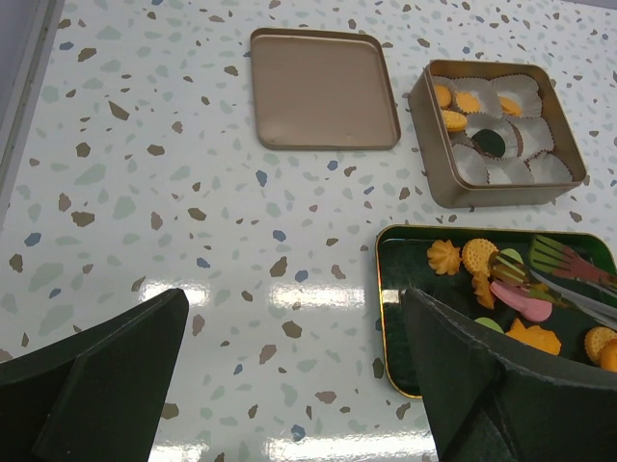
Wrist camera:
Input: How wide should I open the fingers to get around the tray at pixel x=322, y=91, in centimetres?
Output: That'd be about 18.8 cm.
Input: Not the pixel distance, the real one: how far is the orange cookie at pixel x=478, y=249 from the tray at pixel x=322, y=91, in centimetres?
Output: Straight line: 28.1 cm.
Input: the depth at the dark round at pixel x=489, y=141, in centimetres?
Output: I'd say 50.3 cm.
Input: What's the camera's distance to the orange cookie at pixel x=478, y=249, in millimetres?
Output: I'd estimate 441 mm.
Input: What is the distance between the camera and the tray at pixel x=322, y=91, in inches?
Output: Roughly 19.5 in from the viewpoint.
